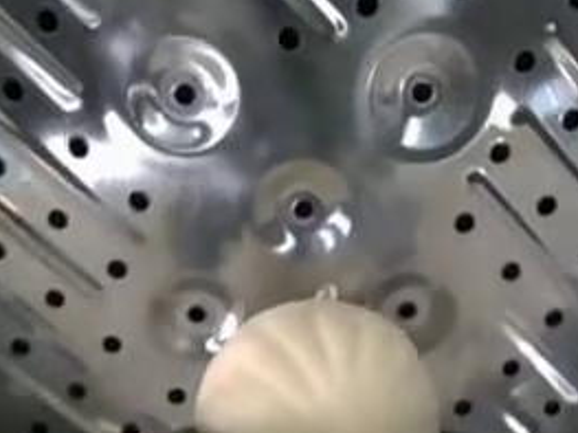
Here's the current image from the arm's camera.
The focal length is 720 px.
**If I'm looking through this camera, how far away is the spot at pixel [563, 267]? (Unit: mm)**
Estimated at 241 millimeters.

**So how far away from us is the bun at [315, 409] in this picture? (Unit: mm)**
Its depth is about 223 millimeters.

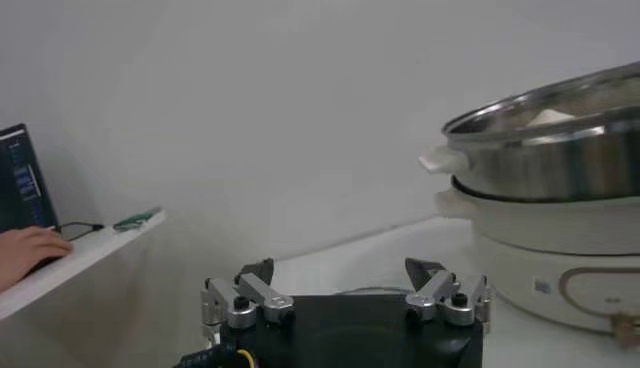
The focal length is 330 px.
**If I'm looking through this camera, how far away is the steamer at [545, 151]? (Unit: mm)**
Estimated at 287 millimeters.

**So how far away from us is the spot at pixel [11, 173] in this picture? (Unit: mm)**
Its depth is about 654 millimeters.

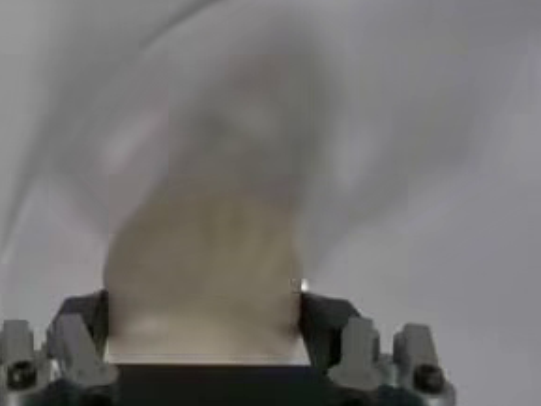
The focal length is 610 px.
**If I'm looking through this camera, how far away is the plate at [504, 191]? (Unit: mm)**
Estimated at 271 millimeters.

**So how far away from us is the spot at pixel [4, 292] in this picture? (Unit: mm)**
Its depth is about 240 millimeters.

